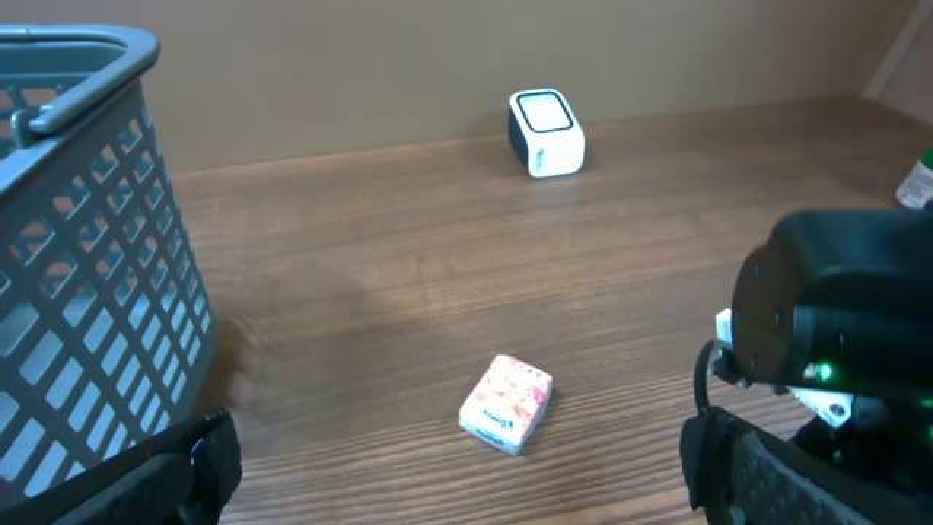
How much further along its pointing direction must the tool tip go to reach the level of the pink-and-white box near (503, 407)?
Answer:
23.3 centimeters along the approach axis.
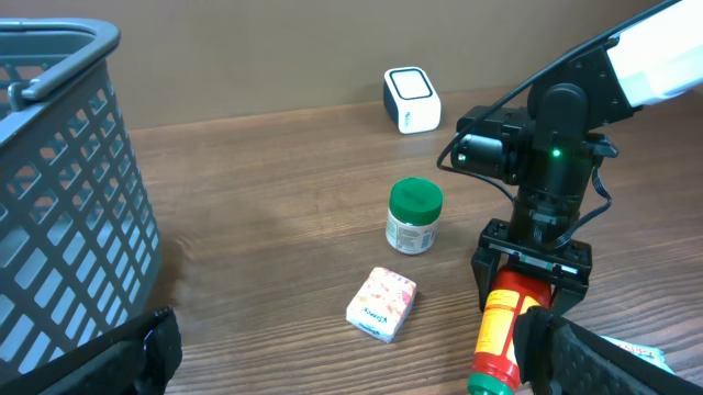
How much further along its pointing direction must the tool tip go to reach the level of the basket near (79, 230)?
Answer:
16.6 centimeters along the approach axis.
